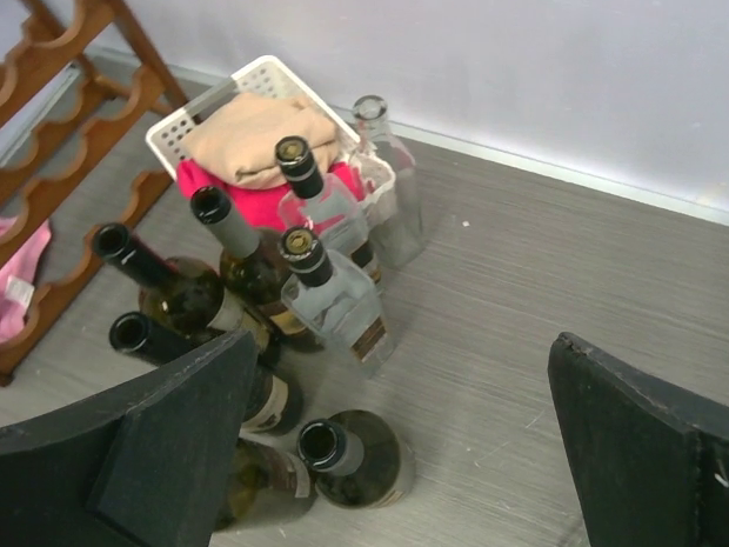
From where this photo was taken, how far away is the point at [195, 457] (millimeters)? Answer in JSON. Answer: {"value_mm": 112}
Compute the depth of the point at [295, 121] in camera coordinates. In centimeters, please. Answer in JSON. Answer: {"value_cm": 64.2}
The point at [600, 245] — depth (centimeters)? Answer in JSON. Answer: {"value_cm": 62.2}
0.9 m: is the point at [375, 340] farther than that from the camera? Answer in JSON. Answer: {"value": false}
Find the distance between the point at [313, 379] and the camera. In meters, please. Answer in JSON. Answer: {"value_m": 0.613}
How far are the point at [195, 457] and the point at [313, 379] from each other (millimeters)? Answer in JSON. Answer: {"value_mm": 508}
